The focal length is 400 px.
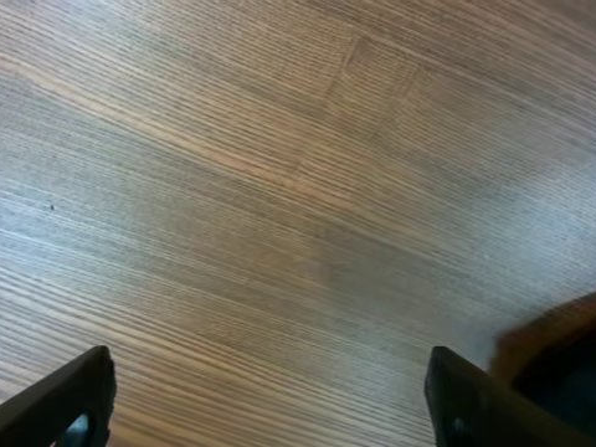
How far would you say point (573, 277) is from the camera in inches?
11.17

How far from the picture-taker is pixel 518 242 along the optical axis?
0.890ft

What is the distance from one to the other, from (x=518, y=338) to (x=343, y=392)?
5.28 inches

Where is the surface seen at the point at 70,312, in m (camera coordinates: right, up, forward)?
(-0.161, -0.063, 0.274)

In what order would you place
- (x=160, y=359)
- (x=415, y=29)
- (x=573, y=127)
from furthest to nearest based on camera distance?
(x=160, y=359) → (x=573, y=127) → (x=415, y=29)

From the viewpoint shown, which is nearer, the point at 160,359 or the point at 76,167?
the point at 76,167

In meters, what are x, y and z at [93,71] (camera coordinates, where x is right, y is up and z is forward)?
(-0.114, 0.085, 0.218)

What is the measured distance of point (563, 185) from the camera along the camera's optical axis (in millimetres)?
258

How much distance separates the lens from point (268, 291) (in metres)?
0.275

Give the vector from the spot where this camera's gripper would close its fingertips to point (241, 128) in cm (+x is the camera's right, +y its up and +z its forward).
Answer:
(-2.7, 8.9, 13.9)

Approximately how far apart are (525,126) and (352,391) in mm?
219

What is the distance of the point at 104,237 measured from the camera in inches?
10.02

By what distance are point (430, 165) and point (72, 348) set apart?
0.914 ft

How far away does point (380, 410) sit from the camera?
320 millimetres

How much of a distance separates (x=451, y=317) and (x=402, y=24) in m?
0.194

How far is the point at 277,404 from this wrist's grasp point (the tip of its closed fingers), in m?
0.244

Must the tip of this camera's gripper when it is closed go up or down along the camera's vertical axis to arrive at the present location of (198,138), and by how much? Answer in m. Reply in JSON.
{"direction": "up", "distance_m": 0.084}

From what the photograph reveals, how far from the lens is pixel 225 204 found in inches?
9.86

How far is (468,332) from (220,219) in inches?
7.66

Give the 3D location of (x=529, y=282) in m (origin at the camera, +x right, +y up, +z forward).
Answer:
(0.158, -0.040, 0.283)

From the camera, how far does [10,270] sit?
0.259 metres

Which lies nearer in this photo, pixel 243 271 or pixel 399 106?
pixel 399 106

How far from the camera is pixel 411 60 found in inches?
8.90

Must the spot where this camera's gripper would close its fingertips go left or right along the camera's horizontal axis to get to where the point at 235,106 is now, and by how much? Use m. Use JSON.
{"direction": "left", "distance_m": 0.030}

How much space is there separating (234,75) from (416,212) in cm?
13.9

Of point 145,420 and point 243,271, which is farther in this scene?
point 145,420

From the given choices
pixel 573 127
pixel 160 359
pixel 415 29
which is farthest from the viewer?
pixel 160 359
